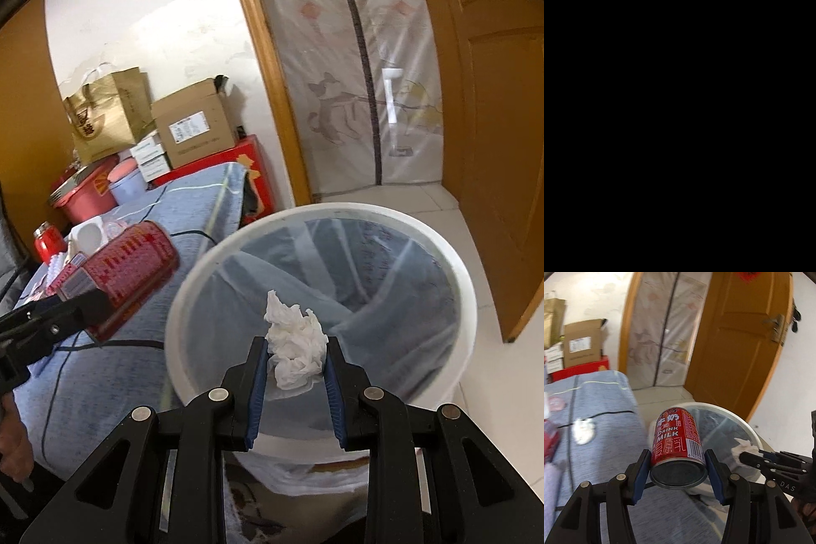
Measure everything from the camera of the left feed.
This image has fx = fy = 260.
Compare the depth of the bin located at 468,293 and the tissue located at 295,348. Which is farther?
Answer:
the bin
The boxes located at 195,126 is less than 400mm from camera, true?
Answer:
no
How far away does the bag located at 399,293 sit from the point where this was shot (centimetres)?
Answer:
approximately 24.6cm
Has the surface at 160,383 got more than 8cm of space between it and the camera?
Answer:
yes
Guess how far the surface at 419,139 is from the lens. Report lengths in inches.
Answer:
approximately 41.8in
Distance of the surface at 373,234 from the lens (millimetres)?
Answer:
approximately 252mm
